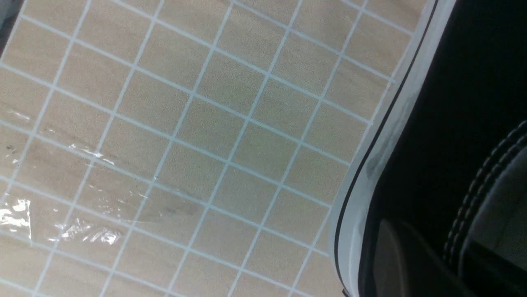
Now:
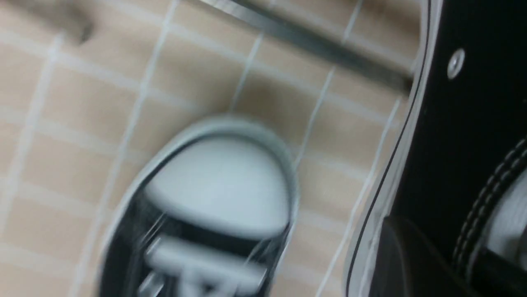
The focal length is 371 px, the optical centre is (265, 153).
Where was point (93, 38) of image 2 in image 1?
out of view
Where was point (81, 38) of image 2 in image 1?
out of view
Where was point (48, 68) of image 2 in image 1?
out of view
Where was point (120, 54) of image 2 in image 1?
out of view
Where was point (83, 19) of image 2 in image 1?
out of view
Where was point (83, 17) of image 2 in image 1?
out of view
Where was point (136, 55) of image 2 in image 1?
out of view
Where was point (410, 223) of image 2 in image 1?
on the gripper
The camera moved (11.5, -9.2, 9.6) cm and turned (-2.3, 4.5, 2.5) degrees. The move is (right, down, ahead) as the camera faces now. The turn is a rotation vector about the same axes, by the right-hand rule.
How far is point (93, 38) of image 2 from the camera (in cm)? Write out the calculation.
Match in image 1: out of view, so can't triangulate
Depth by eye ≈ 19.9 cm
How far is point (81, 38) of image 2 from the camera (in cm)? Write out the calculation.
Match in image 1: out of view, so can't triangulate
Depth by eye ≈ 19.4 cm
